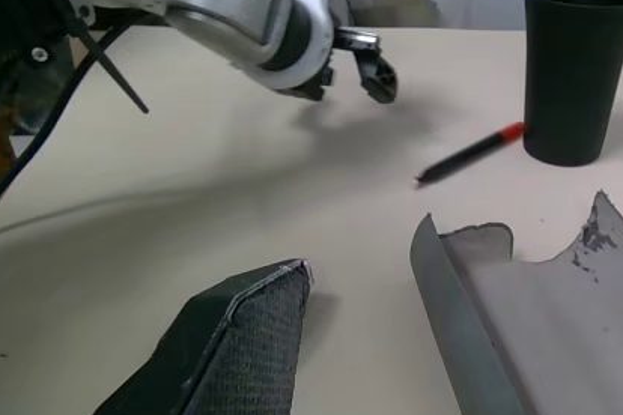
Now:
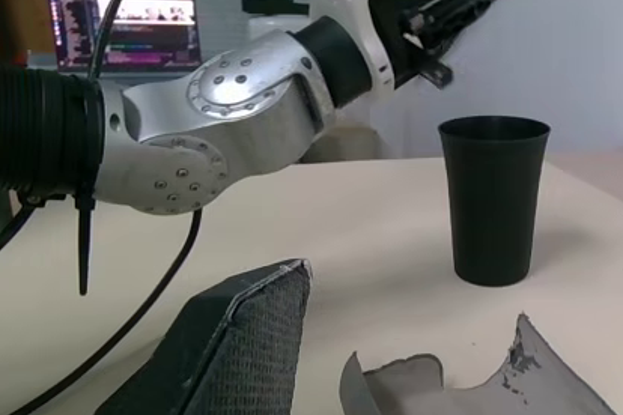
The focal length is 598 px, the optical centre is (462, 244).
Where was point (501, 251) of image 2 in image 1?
[576, 129]
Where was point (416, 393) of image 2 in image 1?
[484, 261]
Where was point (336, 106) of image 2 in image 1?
moved
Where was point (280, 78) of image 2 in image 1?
moved
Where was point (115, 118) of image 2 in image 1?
moved
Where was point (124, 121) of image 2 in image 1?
moved
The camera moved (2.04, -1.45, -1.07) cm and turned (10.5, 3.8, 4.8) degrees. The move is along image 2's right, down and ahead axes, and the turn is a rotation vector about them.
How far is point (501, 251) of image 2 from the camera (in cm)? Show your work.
Match in image 1: (576, 129)
Lens distortion: small
With the camera's turn undone = (576, 129) rotated by (-10.5, -3.8, -4.8) degrees = (528, 233)
Shift in x = 528 - 501 = 27 px
Pixels from centre = 528 - 462 = 66 px
Depth = (focal length * move right - pixels from centre * move ahead) / shift = (598 * 2.04 - 66 * (-1.07)) / 27 = (1219.92 - (-70.62)) / 27 = 1290.54 / 27 = 47.8 cm
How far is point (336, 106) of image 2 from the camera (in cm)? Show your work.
Match in image 1: it moved, so can't triangulate
Depth by eye ≈ 33.8 cm
